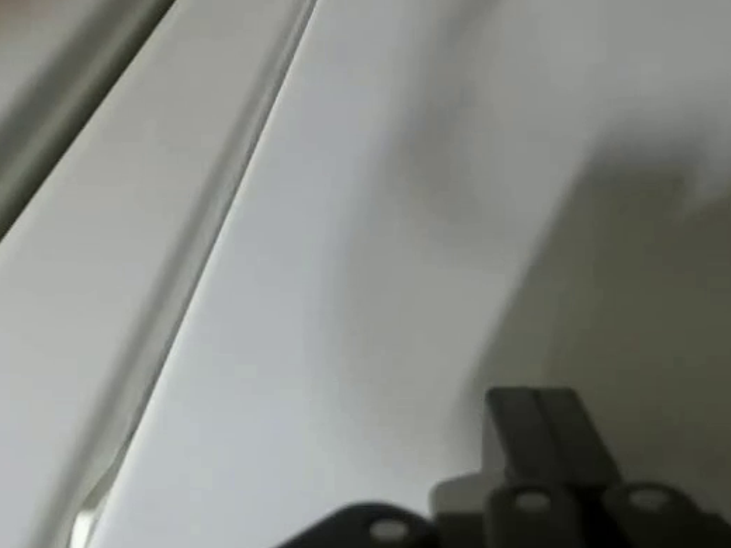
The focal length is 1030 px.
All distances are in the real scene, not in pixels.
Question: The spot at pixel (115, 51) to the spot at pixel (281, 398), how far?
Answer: The direct distance between the spot at pixel (115, 51) and the spot at pixel (281, 398) works out to 17.9 centimeters.

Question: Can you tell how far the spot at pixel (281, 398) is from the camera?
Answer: By my estimate, the spot at pixel (281, 398) is 21.4 centimeters from the camera.

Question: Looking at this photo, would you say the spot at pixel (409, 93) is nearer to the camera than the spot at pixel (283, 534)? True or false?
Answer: False

